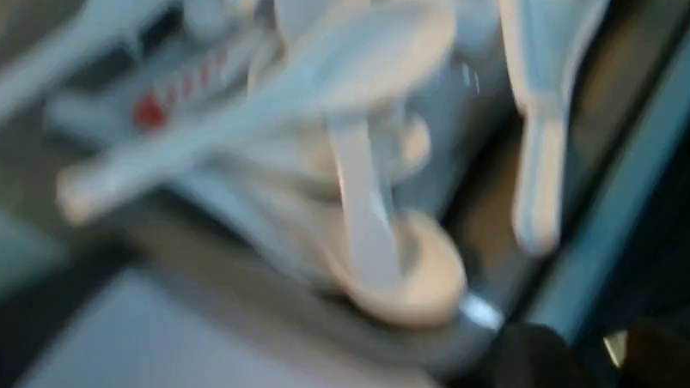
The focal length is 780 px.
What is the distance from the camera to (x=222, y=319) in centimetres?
33.7

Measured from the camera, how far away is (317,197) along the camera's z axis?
30.8 cm

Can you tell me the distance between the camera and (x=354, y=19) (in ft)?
0.94

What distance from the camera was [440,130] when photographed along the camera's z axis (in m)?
0.31

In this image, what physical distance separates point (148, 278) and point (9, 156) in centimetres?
8.6

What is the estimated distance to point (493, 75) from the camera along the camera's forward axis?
0.32 metres

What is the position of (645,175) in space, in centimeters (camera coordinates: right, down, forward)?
(10.9, -0.7, 28.9)

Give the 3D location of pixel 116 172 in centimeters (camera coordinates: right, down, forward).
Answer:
(-7.8, -0.7, 26.3)

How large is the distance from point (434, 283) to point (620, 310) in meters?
0.13

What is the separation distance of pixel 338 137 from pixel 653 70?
0.12m

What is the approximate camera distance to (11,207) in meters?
0.36

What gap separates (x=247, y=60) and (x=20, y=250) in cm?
14.8

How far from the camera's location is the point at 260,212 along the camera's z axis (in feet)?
0.99

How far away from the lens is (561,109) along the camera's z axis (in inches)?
11.33

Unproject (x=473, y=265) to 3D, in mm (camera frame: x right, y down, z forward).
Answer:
(46, 26, 285)

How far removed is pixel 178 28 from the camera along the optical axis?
30.7 cm

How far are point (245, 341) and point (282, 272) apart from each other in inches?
2.69

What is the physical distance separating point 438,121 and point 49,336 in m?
0.18
